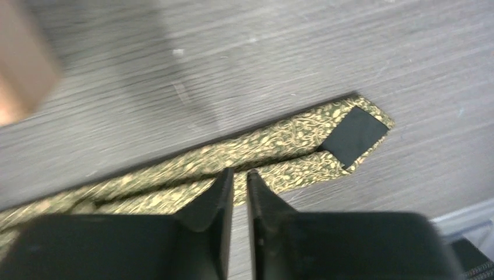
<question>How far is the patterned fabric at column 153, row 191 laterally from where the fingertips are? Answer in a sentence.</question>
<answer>For the fingers to line up with the patterned fabric at column 153, row 191, the hand should shift 65 millimeters left.</answer>
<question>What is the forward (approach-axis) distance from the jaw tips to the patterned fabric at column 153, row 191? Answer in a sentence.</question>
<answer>The forward distance from the fingertips along the gripper's pointing direction to the patterned fabric at column 153, row 191 is 13 millimeters.</answer>
